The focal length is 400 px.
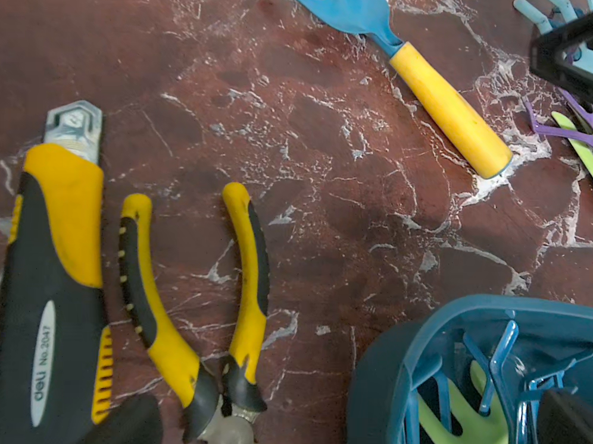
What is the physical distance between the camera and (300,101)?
0.764 ft

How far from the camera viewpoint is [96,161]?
0.187m

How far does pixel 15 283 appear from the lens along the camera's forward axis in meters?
0.161

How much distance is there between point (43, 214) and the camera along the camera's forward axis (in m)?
0.168

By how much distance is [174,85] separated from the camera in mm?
212

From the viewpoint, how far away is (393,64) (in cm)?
25.0

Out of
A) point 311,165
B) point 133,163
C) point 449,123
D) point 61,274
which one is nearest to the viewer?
point 61,274

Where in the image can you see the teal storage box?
[371,413]

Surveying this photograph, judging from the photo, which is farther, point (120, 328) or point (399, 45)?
point (399, 45)

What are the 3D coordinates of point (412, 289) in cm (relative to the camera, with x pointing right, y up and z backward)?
(6.9, -3.6, -23.1)

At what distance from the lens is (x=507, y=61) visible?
0.302 meters

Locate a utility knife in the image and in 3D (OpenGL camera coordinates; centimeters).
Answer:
[49, 286], at (-8.9, -2.1, -16.3)

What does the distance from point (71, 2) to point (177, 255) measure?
129mm

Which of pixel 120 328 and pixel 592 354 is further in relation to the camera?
pixel 592 354

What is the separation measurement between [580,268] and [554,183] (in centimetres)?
6.3

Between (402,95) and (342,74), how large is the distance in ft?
0.146

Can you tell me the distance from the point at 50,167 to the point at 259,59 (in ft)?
0.384

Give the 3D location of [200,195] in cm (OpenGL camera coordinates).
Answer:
(-4.6, 1.3, -20.5)

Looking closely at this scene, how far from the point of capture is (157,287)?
0.192 metres
